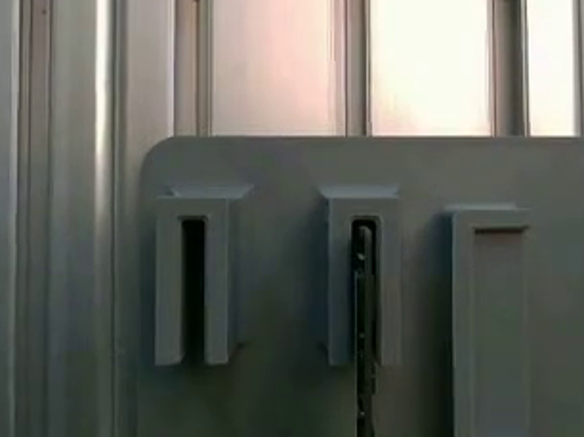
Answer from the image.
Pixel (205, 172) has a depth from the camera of 183 millimeters.
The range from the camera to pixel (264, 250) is 183 millimeters.
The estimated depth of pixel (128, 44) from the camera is 188 millimeters.
